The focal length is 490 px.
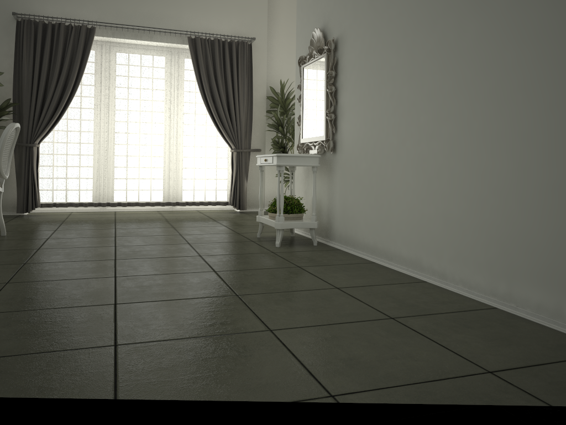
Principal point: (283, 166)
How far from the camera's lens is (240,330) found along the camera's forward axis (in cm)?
204

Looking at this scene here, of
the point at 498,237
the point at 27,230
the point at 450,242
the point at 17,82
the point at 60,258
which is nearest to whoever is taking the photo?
the point at 498,237

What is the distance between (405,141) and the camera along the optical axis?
3.27m

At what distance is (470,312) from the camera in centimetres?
235

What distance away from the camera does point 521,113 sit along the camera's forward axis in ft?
7.69

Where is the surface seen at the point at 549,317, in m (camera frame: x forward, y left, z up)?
(2.18, -1.19, -0.68)

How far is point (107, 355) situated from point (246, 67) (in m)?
6.06

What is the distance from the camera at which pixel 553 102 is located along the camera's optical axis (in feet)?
7.14

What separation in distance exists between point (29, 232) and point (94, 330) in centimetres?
338

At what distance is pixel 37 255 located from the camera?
12.0 feet

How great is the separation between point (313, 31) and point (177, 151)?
10.6 ft

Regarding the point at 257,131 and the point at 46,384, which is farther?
the point at 257,131

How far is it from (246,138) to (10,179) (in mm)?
3283

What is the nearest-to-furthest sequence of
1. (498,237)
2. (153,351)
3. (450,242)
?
(153,351) < (498,237) < (450,242)

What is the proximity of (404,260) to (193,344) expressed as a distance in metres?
1.81

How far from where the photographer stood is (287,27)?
26.7 ft

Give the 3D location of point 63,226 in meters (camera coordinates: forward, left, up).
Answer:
(5.43, 2.44, -0.66)

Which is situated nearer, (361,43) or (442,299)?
(442,299)

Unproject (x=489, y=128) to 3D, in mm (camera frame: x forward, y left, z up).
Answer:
(2542, -1078, 199)

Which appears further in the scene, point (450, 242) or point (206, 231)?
point (206, 231)

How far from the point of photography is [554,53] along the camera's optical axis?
2.18m

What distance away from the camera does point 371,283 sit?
2926 mm

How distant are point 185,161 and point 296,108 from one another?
101 inches
